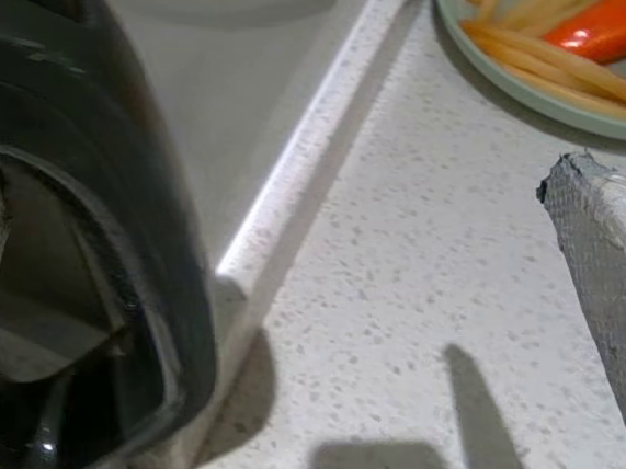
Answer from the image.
Looking at this photo, what's the depth of the surface at (386, 353)? A rough figure will do. Spell it out.
Twenty-nine centimetres
From where this photo was taken, how far away is the surface at (197, 458)? A rough figure will do. Spell it out.
Twenty-six centimetres
I want to know how far the surface at (46, 76) is from the camera. A rough figure will do. Spell it out.
Eight centimetres
Which lies at a shorter distance from the camera: the surface at (304, 229) or the surface at (33, 96)?
The surface at (33, 96)
